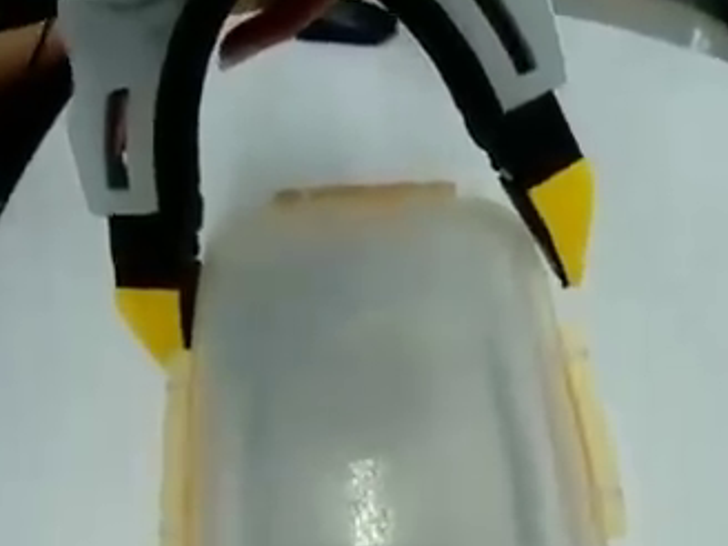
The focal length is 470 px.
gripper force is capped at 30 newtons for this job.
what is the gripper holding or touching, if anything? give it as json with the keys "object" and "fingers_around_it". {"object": "clear plastic container", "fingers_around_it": true}
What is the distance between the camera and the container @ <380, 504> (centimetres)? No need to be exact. Roughly 13 cm.
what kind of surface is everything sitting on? a plain white tabletop
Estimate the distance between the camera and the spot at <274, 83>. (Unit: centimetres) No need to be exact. 35 cm or so.
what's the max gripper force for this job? the gripper force is capped at 30 newtons.
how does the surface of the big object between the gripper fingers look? it looks cloudy and translucent, with a bright speckled glare on it.
